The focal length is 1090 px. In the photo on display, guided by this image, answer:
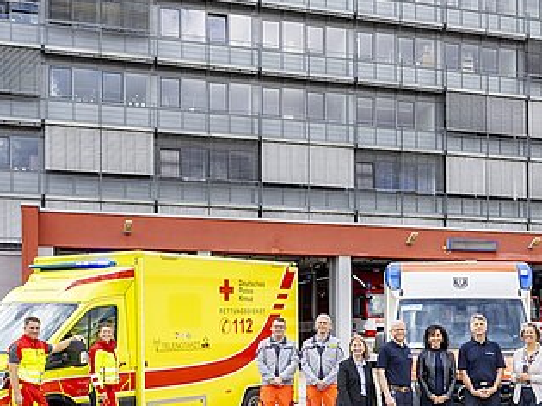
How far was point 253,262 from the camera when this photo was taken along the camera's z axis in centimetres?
1832

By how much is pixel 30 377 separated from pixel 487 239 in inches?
1078

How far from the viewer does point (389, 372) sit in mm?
12829

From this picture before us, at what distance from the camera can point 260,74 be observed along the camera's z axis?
127 feet

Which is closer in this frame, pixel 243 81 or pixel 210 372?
pixel 210 372

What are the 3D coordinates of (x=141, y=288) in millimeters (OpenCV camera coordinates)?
(-1845, 1224, 15864)

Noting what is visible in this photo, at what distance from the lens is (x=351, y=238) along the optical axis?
3755 centimetres

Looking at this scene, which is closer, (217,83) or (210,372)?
(210,372)

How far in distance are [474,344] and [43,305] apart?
20.1 feet

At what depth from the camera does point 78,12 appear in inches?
1453

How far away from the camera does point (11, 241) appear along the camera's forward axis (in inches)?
1382

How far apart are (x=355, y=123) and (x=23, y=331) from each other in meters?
26.1

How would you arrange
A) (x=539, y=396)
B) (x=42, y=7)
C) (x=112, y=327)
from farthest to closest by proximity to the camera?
(x=42, y=7), (x=112, y=327), (x=539, y=396)

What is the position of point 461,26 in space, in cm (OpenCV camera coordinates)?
(726, -672, 4111)

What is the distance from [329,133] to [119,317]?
24.5 meters

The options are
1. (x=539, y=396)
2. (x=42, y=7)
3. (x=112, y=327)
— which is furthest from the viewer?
(x=42, y=7)

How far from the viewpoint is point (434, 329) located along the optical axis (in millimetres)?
12949

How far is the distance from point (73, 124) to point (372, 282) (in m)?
12.1

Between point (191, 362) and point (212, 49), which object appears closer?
point (191, 362)

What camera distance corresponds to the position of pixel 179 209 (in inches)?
1477

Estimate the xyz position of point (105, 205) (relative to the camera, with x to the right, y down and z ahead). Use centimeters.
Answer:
(-541, 9, 3644)

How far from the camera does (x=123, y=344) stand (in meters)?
15.6

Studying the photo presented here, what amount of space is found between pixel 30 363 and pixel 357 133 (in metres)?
26.8
